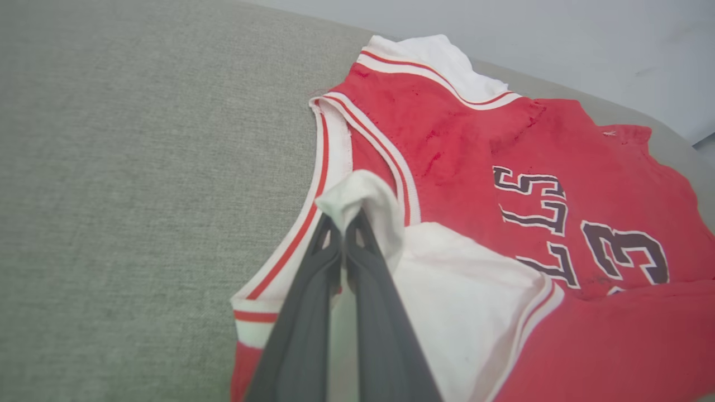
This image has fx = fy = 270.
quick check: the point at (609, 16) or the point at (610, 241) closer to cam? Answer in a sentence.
Of the point at (610, 241) and the point at (609, 16), the one nearer the lens is the point at (610, 241).

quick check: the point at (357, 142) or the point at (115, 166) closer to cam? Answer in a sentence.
Of the point at (115, 166) and the point at (357, 142), the one nearer the lens is the point at (115, 166).

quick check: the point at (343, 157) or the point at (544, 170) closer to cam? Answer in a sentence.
Of the point at (544, 170) and the point at (343, 157), the one nearer the lens is the point at (343, 157).

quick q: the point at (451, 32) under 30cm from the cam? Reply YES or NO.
NO

